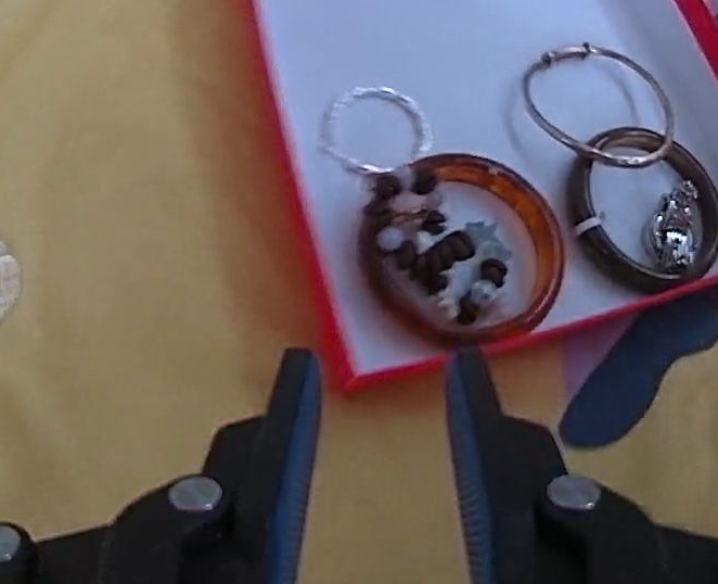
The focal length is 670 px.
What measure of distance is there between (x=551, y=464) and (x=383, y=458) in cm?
12.2

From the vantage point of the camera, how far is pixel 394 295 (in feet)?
0.733

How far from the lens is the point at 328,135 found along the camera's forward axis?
0.812 feet

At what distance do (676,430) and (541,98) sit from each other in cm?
14.8

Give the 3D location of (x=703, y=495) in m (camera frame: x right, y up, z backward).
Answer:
(0.125, -0.079, -0.215)

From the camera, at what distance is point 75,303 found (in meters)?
0.212

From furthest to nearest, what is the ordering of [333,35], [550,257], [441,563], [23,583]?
[333,35], [550,257], [441,563], [23,583]

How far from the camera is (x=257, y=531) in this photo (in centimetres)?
7.9

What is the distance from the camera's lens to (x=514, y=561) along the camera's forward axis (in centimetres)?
7.5

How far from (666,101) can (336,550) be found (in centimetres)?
23.0

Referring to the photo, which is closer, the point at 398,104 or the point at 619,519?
the point at 619,519

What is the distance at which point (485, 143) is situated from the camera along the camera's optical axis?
0.842 feet

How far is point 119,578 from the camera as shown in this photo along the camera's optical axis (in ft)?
0.218

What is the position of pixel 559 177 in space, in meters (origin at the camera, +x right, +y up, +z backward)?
(0.081, 0.045, -0.257)

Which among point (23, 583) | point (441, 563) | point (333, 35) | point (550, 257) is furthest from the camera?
point (333, 35)

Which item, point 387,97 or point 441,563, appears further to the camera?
point 387,97

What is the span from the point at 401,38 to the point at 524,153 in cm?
7.2

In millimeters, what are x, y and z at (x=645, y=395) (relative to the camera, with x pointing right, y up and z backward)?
(103, -40, -225)

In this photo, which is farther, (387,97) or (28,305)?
(387,97)

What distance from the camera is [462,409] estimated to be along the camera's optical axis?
0.339 ft

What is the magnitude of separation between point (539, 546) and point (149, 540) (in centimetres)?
4.7

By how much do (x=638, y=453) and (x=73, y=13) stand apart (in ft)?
0.929

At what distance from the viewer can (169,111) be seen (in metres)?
0.240
